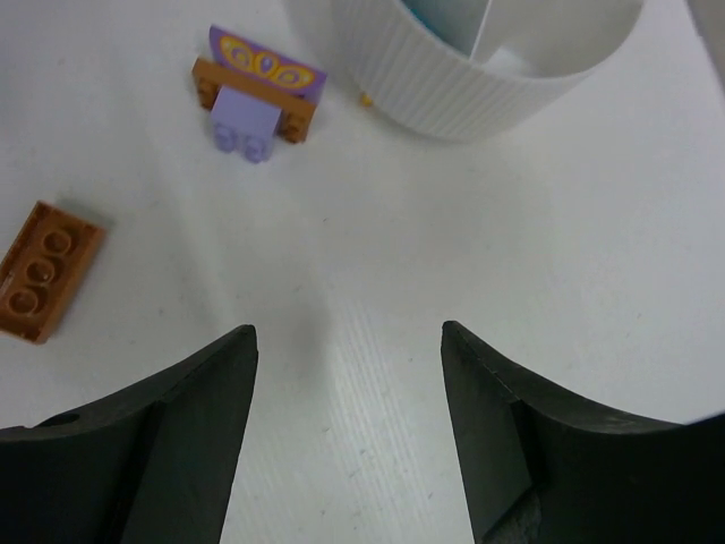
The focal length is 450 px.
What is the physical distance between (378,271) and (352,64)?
0.381 ft

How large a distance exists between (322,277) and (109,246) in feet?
0.374

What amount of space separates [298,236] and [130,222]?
89 mm

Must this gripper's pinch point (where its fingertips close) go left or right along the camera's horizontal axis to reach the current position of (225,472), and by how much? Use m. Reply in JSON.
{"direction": "left", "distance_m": 0.031}

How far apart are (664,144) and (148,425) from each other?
0.384m

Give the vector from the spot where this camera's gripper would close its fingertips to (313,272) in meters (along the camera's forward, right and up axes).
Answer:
(0.109, -0.025, 0.021)

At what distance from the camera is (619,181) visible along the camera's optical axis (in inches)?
12.46

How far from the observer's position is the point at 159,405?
0.269 ft

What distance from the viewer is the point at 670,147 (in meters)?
0.331

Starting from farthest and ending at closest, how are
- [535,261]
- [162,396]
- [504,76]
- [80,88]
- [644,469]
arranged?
1. [535,261]
2. [80,88]
3. [504,76]
4. [162,396]
5. [644,469]

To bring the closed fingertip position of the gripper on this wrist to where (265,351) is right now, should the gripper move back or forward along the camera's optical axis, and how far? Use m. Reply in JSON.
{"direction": "forward", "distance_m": 0.099}

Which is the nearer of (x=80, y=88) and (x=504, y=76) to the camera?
(x=504, y=76)

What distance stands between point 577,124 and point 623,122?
0.040 m

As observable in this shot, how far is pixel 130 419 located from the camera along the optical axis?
0.073m

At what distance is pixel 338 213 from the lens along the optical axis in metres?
0.265

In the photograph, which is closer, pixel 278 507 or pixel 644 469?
pixel 644 469

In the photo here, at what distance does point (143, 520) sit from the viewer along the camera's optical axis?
73mm

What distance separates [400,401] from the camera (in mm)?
264

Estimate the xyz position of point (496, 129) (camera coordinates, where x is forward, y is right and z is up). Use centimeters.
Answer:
(25.1, 7.4, 8.2)

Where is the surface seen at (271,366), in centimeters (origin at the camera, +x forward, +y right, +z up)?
(24.8, -5.2, -5.1)

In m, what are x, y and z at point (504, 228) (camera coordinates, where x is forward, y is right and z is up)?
(0.291, 0.091, 0.031)

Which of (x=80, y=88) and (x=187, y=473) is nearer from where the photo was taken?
(x=187, y=473)

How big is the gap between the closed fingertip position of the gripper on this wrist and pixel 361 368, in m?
0.116

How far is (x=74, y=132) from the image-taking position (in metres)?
0.235

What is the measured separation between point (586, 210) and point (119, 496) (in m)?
0.317

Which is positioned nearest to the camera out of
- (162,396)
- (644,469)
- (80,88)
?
(644,469)

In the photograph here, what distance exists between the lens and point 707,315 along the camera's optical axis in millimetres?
325
